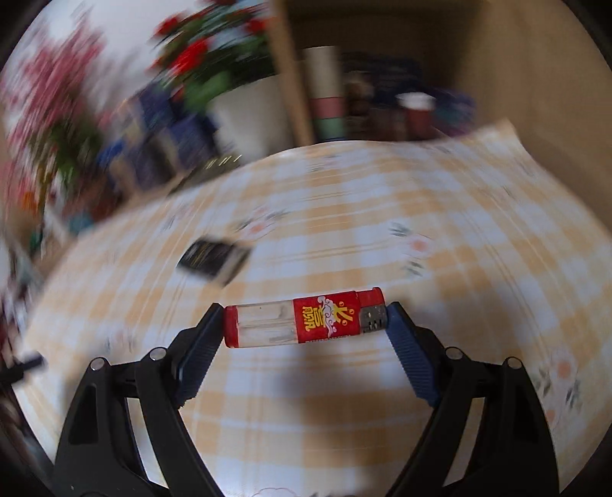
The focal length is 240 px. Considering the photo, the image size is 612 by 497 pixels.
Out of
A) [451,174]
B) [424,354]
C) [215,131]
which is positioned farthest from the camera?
[215,131]

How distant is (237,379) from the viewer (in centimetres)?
14.2

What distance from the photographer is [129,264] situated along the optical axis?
28.8 centimetres

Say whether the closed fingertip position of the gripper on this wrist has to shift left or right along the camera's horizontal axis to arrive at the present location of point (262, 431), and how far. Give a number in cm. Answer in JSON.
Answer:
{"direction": "left", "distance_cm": 2.9}

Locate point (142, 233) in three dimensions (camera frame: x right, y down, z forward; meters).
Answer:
(-0.301, -0.022, 0.356)

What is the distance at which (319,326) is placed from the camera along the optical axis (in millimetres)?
109

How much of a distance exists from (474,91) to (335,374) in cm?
61.9

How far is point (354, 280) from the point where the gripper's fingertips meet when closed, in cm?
7.0

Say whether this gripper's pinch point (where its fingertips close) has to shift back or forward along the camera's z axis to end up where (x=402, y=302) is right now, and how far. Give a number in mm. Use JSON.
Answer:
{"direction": "forward", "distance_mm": 32}

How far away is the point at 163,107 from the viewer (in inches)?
19.70

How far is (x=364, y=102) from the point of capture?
512 mm

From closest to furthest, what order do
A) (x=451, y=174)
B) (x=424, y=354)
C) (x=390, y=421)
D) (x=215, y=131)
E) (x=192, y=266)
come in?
(x=424, y=354)
(x=390, y=421)
(x=192, y=266)
(x=451, y=174)
(x=215, y=131)

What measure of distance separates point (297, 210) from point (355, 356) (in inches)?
7.46

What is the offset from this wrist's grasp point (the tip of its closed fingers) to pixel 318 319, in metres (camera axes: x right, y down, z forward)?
(0.004, 0.000, -0.018)

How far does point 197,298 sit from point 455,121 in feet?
1.999

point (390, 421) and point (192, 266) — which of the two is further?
point (192, 266)

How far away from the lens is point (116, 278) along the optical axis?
0.886 feet

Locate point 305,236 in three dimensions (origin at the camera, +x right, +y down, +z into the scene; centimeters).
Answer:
(-0.2, -0.9, 24.4)

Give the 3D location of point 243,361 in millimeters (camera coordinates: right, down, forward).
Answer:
(-46, 85, 153)

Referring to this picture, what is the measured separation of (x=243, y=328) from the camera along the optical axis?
0.109 meters

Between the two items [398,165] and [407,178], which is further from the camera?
[398,165]

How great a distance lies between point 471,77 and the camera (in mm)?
340

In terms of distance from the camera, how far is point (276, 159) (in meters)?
0.417

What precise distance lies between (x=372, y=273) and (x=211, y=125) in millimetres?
676

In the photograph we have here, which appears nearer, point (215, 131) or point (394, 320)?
point (394, 320)

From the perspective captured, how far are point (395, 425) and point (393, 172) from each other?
0.972 ft

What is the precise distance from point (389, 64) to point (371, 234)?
58.3 cm
